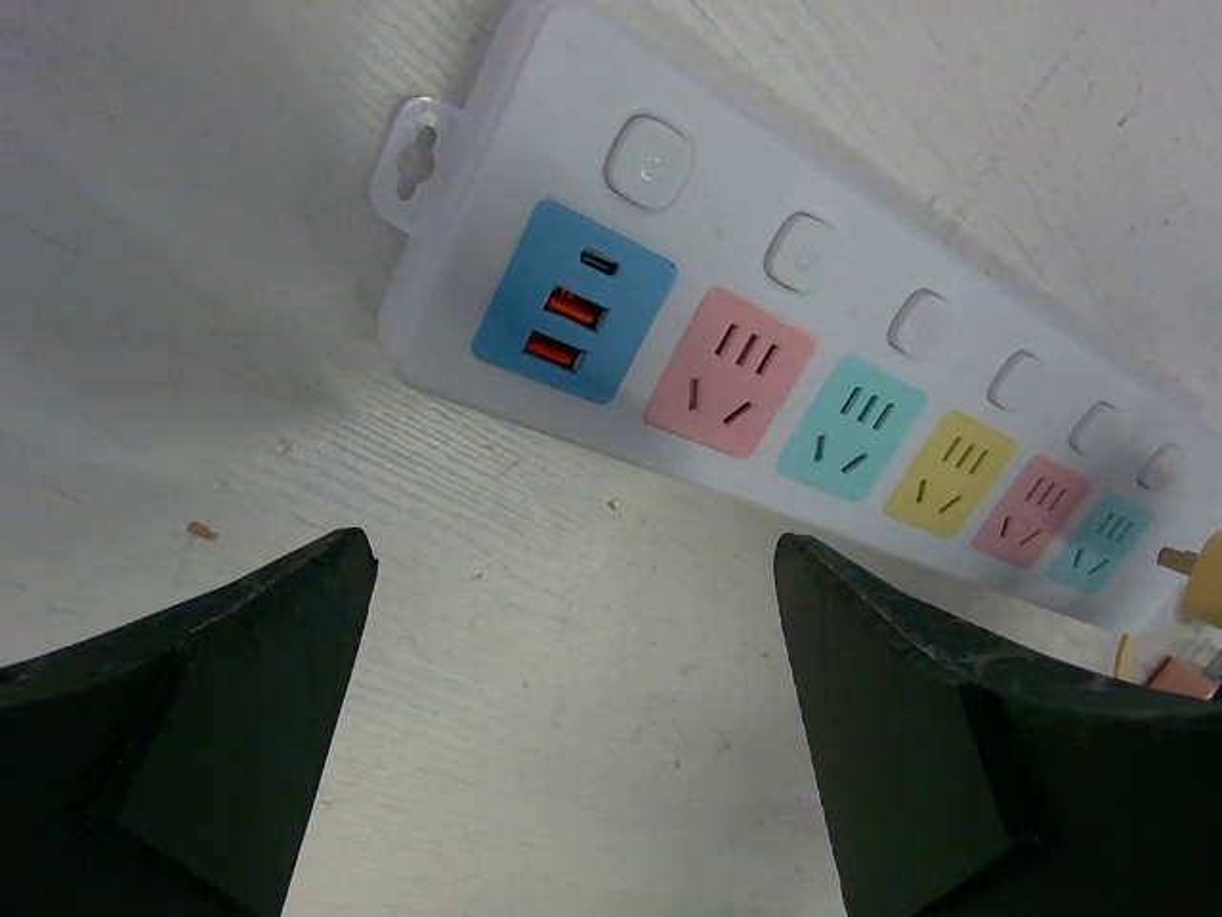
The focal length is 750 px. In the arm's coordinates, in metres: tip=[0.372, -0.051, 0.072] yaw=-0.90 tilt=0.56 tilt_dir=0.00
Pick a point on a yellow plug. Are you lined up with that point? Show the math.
Yellow plug: pixel (1203, 568)
Going straight down, the gripper lands at: (501, 443)
Error right in the picture ≈ 0.183 m
Error up in the picture ≈ -0.038 m
Picture right, in the arm's axes = (cos(yaw), sin(yaw)) = (cos(-0.90), sin(-0.90)) = (0.622, -0.783)
Picture up, in the arm's axes = (-sin(yaw), cos(yaw)) = (0.783, 0.622)
Move = error right × picture right + error up × picture up = 0.183 × (0.622, -0.783) + (-0.038) × (0.783, 0.622) = (0.084, -0.167) m
New position = tip + move = (0.372, -0.051) + (0.084, -0.167) = (0.456, -0.218) m
Length of the move = √(0.084² + (-0.167)²) = 0.187 m
Lined up (within 0.02 m)? 0.187 ≥ 0.02, so no
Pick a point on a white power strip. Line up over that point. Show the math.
White power strip: pixel (634, 277)
Going straight down, the gripper lands at: (501, 443)
Error right in the picture ≈ 0.022 m
Error up in the picture ≈ 0.047 m
Picture right, in the arm's axes = (cos(yaw), sin(yaw)) = (cos(-0.90), sin(-0.90)) = (0.622, -0.783)
Picture up, in the arm's axes = (-sin(yaw), cos(yaw)) = (0.783, 0.622)
Move = error right × picture right + error up × picture up = 0.022 × (0.622, -0.783) + 0.047 × (0.783, 0.622) = (0.050, 0.012) m
New position = tip + move = (0.372, -0.051) + (0.050, 0.012) = (0.422, -0.039) m
Length of the move = √(0.050² + 0.012²) = 0.051 m
Already lined up (within 0.02 m)? 0.051 ≥ 0.02, so no
